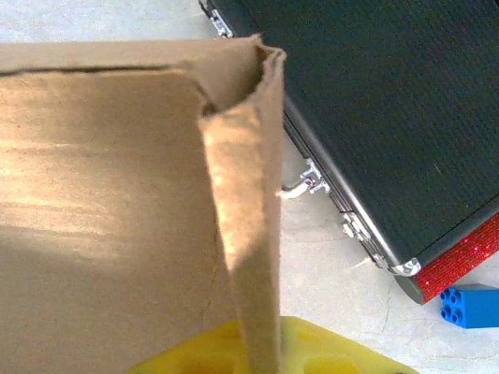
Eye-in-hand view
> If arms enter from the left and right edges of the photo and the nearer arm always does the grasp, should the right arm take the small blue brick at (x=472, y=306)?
Yes.
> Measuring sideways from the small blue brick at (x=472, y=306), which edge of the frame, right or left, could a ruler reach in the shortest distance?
Right.
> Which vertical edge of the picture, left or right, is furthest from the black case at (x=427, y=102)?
Left.
